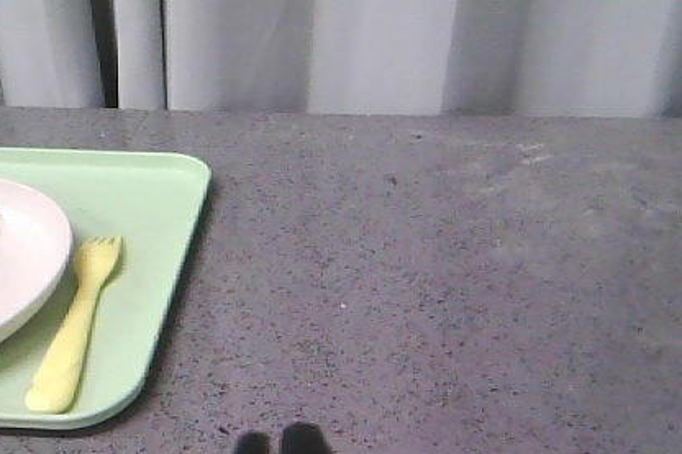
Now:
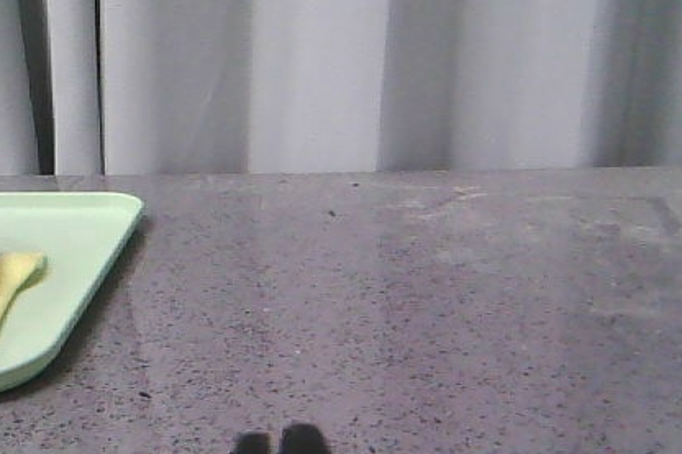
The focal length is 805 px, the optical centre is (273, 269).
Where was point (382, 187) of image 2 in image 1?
[445, 142]
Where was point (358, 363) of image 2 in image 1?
[415, 399]
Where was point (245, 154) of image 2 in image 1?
[307, 90]
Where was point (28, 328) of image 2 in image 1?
[117, 346]
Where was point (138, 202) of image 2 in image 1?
[205, 168]
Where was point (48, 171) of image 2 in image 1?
[113, 104]
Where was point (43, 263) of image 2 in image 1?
[121, 247]
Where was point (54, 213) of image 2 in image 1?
[125, 173]
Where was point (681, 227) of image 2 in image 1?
out of view
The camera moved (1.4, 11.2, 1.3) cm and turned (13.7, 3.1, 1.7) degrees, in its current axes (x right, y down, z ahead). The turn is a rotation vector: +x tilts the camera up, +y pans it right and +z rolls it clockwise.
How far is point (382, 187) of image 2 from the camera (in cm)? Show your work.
Same point in image 1: (445, 142)
Lens distortion: small
Corrected for the turn = (445, 142) rotated by (-13.7, -3.1, -1.7) degrees = (397, 332)
Shift in y = 332 - 187 = 145 px
Pixels from centre = 332 - 269 = 63 px
Depth = (focal length × move down - pixels from centre × move ahead) / shift = (805 × 11.2 - 63 × 1.3) / 145 = (9016 - 81.9) / 145 = 8934.1 / 145 = 61.6 cm
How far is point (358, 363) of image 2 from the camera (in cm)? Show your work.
Same point in image 1: (415, 399)
Lens distortion: small
Corrected for the turn = (415, 399) rotated by (-13.7, -3.1, -1.7) degrees = (386, 602)
Shift in y = 602 - 363 = 239 px
Pixels from centre = 602 - 269 = 333 px
Depth = (focal length × move down - pixels from centre × move ahead) / shift = (805 × 11.2 - 333 × 1.3) / 239 = (9016 - 432.9) / 239 = 8583.1 / 239 = 35.9 cm
